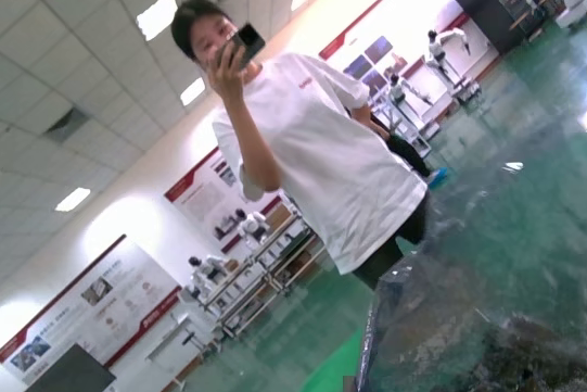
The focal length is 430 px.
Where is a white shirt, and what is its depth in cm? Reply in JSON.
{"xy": [354, 190], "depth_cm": 128.2}
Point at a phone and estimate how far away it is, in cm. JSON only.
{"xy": [247, 38], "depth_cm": 108.5}
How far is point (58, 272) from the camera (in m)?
7.91
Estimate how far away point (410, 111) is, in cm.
793.6
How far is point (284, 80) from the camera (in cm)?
130.5
